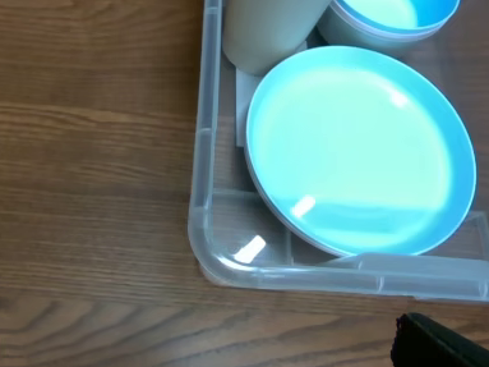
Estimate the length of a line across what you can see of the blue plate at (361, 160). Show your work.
Physical span ≈ 18.5 cm
Edge pixels: (247, 150), (473, 150)
Span in the image = 473 - 247 = 226 px
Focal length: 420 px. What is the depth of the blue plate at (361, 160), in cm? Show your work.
Distance = focal length × physical span / span in the image = 420 × 18.5 / 226 = 34.4 cm
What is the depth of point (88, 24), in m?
0.394
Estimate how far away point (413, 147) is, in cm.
35.2
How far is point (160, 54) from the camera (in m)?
0.388
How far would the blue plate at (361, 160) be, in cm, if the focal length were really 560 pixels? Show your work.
Distance = focal length × physical span / span in the image = 560 × 18.5 / 226 = 45.8 cm
